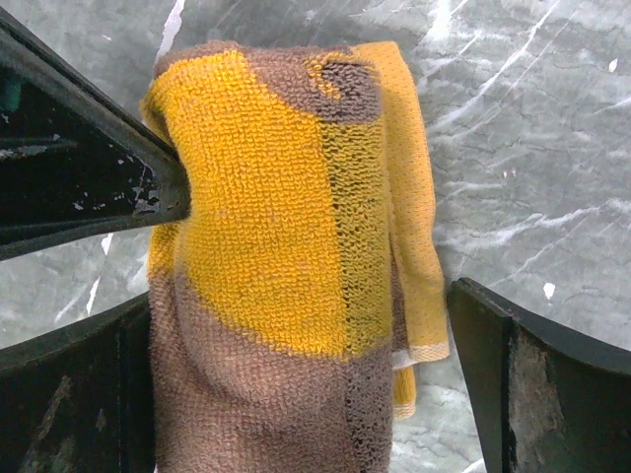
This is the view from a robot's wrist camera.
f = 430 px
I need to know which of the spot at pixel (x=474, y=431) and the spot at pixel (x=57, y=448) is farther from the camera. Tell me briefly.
The spot at pixel (x=474, y=431), I'd say.
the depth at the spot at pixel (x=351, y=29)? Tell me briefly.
That's 14.6 centimeters.
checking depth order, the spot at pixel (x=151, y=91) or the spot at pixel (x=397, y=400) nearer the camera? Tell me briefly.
The spot at pixel (x=151, y=91).
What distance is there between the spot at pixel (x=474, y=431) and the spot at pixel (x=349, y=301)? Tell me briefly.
About 8.7 centimeters, straight-line.
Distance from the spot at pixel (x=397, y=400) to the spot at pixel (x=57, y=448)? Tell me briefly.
approx 10.8 centimeters
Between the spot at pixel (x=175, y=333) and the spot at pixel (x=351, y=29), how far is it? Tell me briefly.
About 11.3 centimeters.
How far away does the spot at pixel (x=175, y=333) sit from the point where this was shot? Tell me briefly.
Around 11.5 centimeters.
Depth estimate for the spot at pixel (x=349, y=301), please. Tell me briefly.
Approximately 11.2 centimeters.
